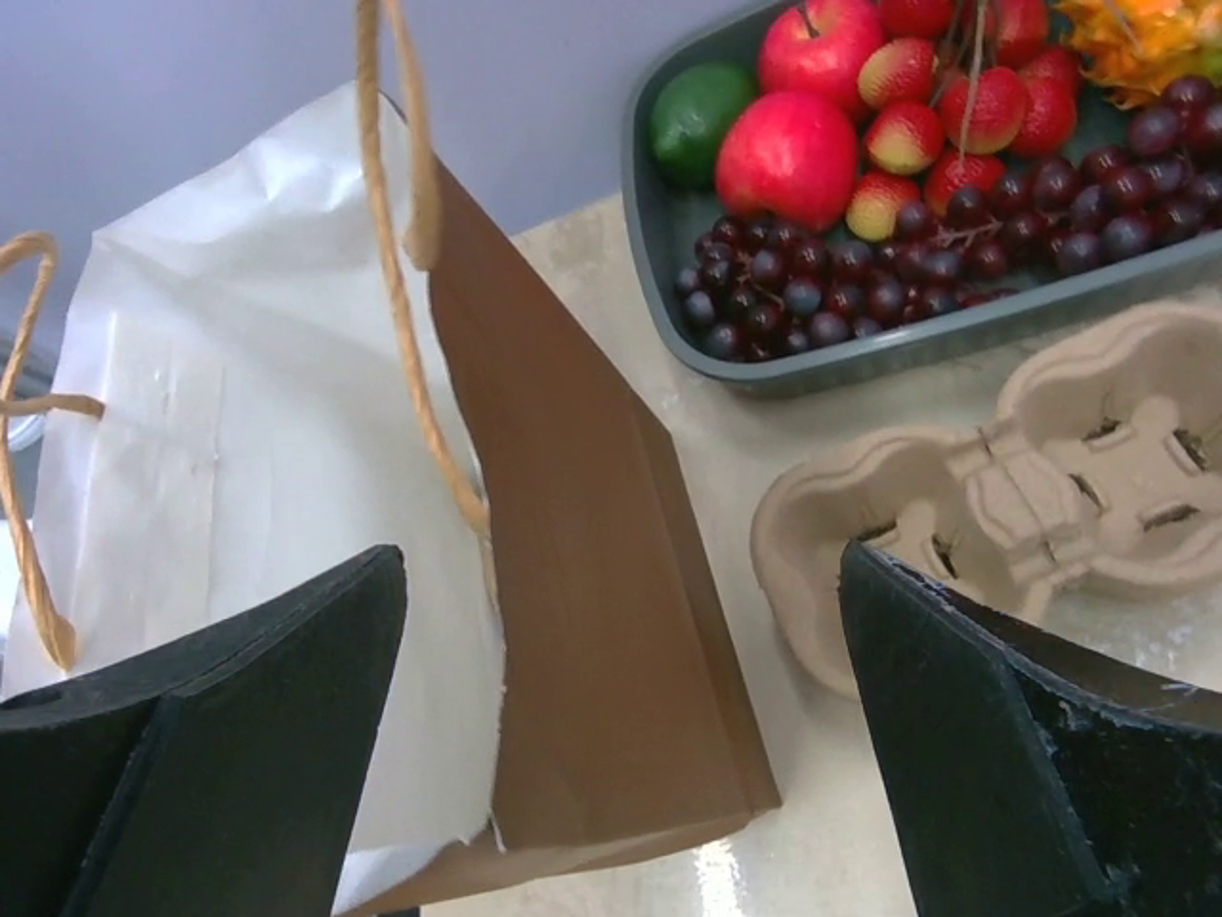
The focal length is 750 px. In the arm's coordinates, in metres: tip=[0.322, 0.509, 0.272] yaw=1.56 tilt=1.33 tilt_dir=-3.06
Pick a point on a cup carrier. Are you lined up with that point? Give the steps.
Cup carrier: at (993, 497)
Going straight down, the gripper lands at: (804, 715)
Gap right in the image ≈ 0.093 m
Gap up in the image ≈ 0.070 m
Image right, in the arm's axes = (cos(yaw), sin(yaw)) = (cos(1.56), sin(1.56)) = (0.011, 1.000)
Image up, in the arm's axes = (-sin(yaw), cos(yaw)) = (-1.000, 0.011)
Move = gap right × image right + gap up × image up = 0.093 × (0.011, 1.000) + 0.070 × (-1.000, 0.011) = (-0.069, 0.094) m
New position = tip + move = (0.322, 0.509) + (-0.069, 0.094) = (0.253, 0.603) m
Length of the move = √((-0.069)² + 0.094²) = 0.117 m
Lined up (within 0.02 m)? 0.117 ≥ 0.02, so no
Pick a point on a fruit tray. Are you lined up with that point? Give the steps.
Fruit tray: at (821, 363)
Going straight down, the gripper lands at: (804, 715)
Gap right in the image ≈ 0.033 m
Gap up in the image ≈ 0.150 m
Image right, in the arm's axes = (cos(yaw), sin(yaw)) = (cos(1.56), sin(1.56)) = (0.011, 1.000)
Image up, in the arm's axes = (-sin(yaw), cos(yaw)) = (-1.000, 0.011)
Move = gap right × image right + gap up × image up = 0.033 × (0.011, 1.000) + 0.150 × (-1.000, 0.011) = (-0.150, 0.035) m
New position = tip + move = (0.322, 0.509) + (-0.150, 0.035) = (0.172, 0.544) m
Length of the move = √((-0.150)² + 0.035²) = 0.154 m
Lined up (within 0.02 m)? 0.154 ≥ 0.02, so no
